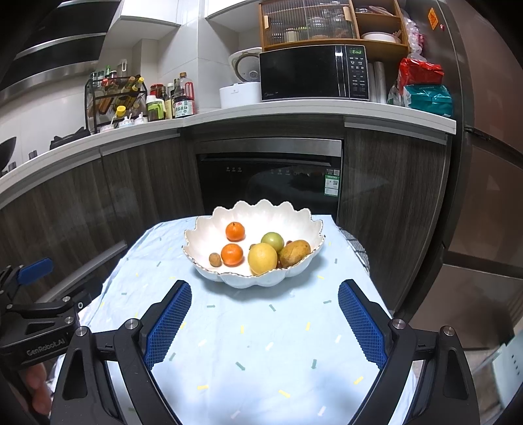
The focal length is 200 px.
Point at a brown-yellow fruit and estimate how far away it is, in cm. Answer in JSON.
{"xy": [294, 252], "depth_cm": 35.8}
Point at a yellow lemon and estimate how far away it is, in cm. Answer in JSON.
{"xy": [262, 258], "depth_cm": 34.8}
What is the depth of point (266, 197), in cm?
72.4
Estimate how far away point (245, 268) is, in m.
0.39
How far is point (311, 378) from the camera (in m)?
0.19
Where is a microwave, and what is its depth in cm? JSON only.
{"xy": [314, 74], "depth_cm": 59.0}
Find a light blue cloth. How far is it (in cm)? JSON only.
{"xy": [261, 327], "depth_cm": 27.3}
